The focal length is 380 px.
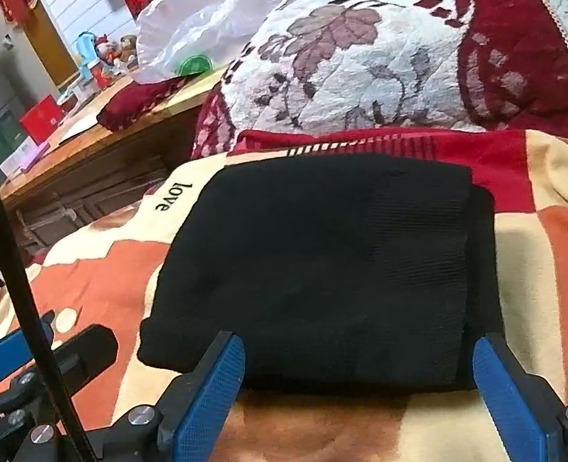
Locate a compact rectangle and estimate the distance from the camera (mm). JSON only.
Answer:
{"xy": [326, 272], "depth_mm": 198}

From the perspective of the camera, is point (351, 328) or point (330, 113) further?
point (330, 113)

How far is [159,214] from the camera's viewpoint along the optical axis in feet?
1.323

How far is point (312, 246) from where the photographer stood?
0.682 ft

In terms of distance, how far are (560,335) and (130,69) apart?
1.949 meters

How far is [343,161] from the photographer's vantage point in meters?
0.220

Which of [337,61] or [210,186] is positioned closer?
[210,186]

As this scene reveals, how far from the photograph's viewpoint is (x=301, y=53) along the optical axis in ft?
1.431

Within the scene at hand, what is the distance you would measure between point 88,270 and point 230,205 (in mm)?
277

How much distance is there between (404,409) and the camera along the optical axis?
179 mm

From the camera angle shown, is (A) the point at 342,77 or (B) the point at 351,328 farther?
(A) the point at 342,77

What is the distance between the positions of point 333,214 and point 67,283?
38.2 cm

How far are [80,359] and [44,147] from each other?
1.421m

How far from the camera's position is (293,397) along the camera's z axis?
0.210 metres

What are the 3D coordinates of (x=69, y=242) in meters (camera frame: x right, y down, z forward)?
(-0.328, 0.014, 0.503)

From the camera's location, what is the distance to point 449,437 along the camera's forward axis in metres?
0.159

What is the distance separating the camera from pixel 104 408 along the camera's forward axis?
261 mm

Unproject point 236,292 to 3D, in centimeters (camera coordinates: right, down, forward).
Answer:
(-2.7, 3.4, 21.0)
